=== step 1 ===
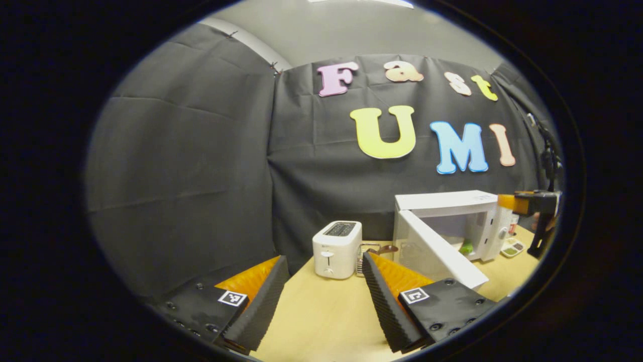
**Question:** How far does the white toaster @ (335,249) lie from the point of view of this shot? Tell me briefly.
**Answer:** About 44.3cm.

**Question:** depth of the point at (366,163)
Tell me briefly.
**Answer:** Somewhere near 76.3cm.

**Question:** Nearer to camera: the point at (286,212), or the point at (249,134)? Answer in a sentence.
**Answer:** The nearer one is the point at (249,134).

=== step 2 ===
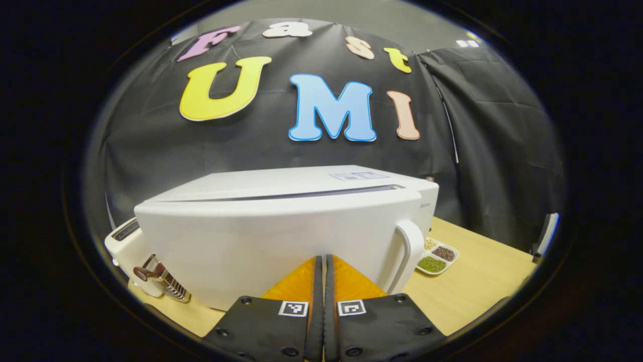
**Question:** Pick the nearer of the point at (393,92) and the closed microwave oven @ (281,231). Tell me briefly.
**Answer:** Going with the closed microwave oven @ (281,231).

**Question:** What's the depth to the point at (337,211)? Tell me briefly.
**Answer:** About 13.2cm from the camera.

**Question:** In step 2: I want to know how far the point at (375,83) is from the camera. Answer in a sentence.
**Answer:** I'd say 61.2cm.

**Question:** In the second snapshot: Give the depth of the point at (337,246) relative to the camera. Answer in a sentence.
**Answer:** It's 14.0cm away.

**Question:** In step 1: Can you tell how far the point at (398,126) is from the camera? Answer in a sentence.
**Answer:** I'd say 73.0cm.

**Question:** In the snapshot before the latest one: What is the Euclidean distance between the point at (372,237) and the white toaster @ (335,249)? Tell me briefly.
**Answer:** Close to 38.9cm.

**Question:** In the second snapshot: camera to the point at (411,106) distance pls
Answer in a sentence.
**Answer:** It's 70.0cm away.

